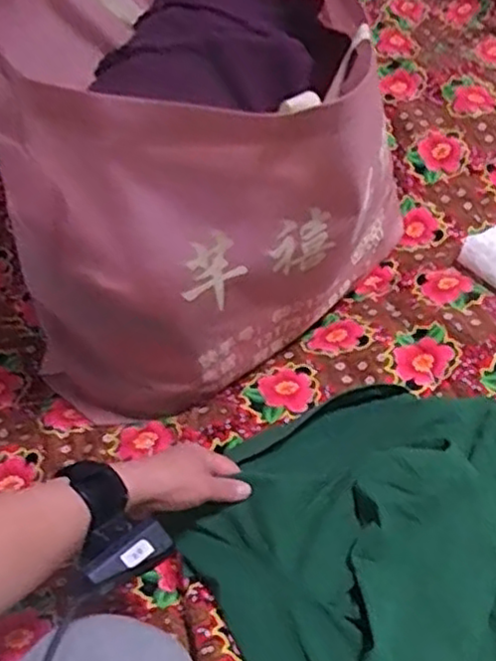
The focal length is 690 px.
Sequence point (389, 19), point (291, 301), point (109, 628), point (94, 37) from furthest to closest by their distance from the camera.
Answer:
point (389, 19) > point (94, 37) > point (291, 301) > point (109, 628)

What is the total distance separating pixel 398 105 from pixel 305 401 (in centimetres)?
44.4

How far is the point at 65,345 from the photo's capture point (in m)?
0.753

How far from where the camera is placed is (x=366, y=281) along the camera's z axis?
0.840 meters

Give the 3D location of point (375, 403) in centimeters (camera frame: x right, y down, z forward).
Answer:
(12.3, 7.0, 65.6)

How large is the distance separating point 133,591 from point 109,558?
0.123 metres

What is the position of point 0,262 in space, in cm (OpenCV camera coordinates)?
(-28.6, -7.3, 88.2)

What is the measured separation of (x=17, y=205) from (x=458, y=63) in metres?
0.587

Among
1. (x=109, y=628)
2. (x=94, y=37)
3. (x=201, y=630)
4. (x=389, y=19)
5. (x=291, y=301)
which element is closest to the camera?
(x=109, y=628)

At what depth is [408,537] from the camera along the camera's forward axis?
55.5 centimetres

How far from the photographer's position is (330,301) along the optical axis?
0.784 metres

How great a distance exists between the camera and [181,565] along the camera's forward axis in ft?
1.980

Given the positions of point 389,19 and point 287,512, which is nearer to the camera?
point 287,512

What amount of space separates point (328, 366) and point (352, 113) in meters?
0.281

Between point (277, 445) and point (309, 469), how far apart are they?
4.6 cm

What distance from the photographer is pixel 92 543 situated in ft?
1.639

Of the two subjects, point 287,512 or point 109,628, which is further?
point 287,512

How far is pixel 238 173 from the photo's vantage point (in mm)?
551

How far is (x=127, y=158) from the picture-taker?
553 millimetres

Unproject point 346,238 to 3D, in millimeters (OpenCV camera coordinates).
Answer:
(92, -82, 648)

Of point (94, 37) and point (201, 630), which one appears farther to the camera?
point (94, 37)

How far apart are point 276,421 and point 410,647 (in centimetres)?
25.5

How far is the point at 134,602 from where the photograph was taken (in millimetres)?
591
